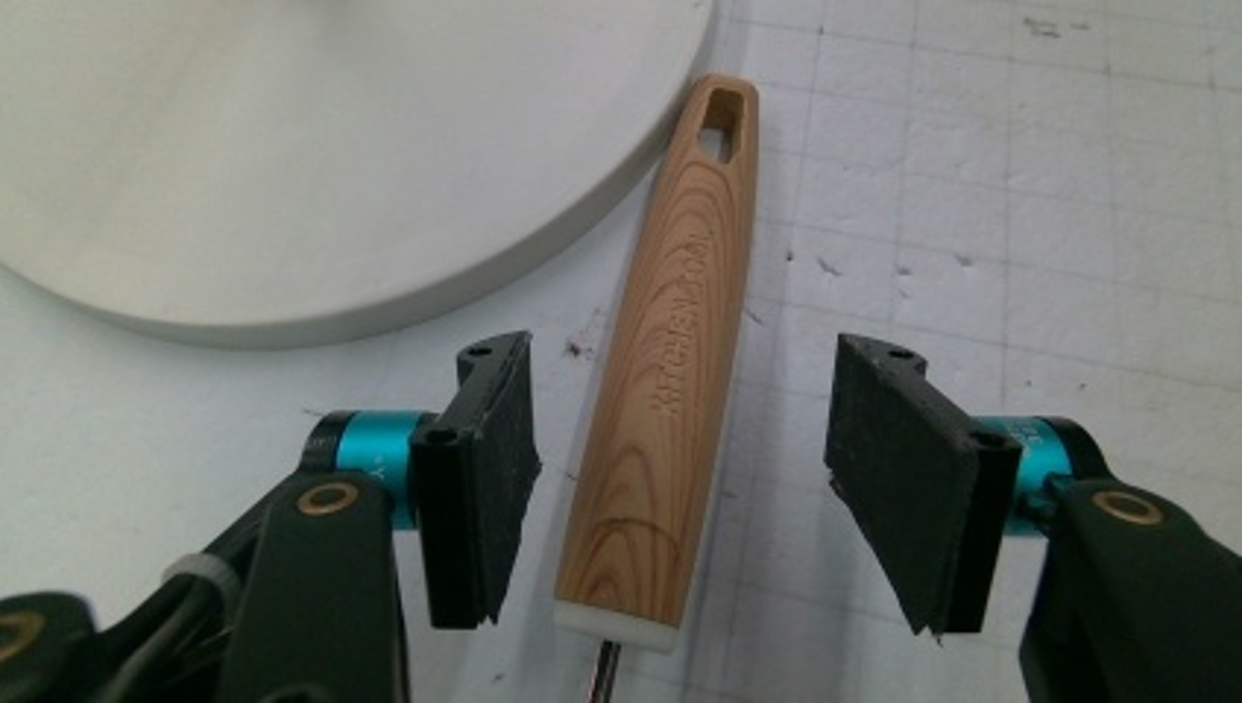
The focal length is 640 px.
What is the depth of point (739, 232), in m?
0.129
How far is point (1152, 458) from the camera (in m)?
0.125
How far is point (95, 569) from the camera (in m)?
0.126
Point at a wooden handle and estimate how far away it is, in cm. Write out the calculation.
Position in the image: (675, 382)
Opposite edges: (611, 345), (732, 372)
Size in the image = sqrt((732 - 611)^2 + (372 - 345)^2) = 124 px
Physical size: about 2.3 cm
Distance from the camera = focal length * physical size / size in the image = 640 * 2.3 / 124 = 11.9 cm
